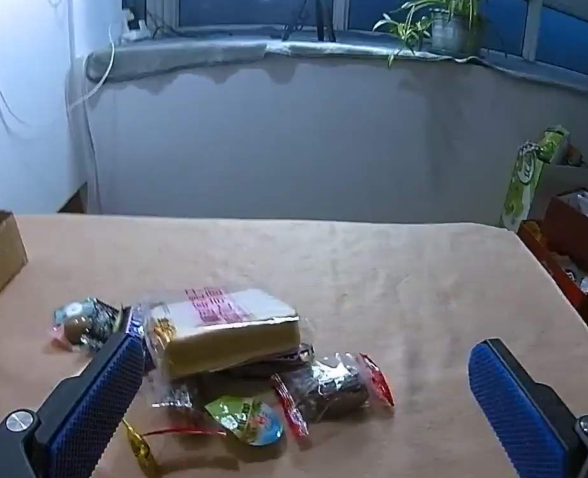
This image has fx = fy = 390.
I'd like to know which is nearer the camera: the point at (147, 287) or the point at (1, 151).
point at (147, 287)
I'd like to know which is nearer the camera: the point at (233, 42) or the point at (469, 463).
point at (469, 463)
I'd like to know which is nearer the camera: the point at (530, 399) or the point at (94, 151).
point at (530, 399)
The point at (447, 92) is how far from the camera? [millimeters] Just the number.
825
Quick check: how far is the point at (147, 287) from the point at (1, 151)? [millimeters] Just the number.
565
